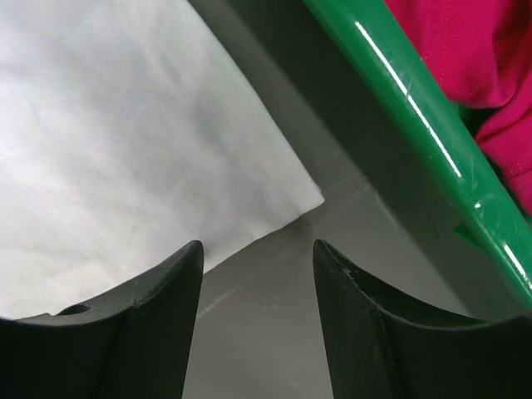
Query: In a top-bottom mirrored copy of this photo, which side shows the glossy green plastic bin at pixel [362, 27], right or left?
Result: Right.
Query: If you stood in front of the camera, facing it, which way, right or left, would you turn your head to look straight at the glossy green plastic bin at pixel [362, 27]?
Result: Left.
